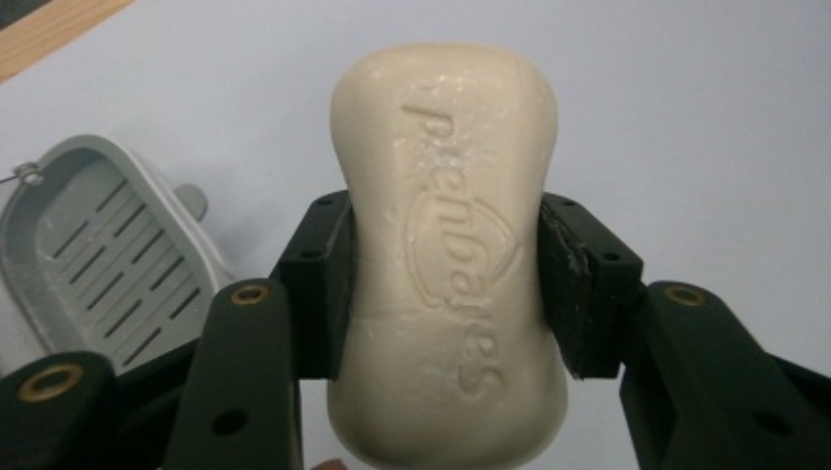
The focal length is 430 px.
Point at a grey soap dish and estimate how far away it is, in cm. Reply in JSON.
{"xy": [116, 275], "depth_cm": 19.5}
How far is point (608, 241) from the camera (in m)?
0.074
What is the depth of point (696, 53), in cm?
24.6
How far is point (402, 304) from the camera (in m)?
0.076
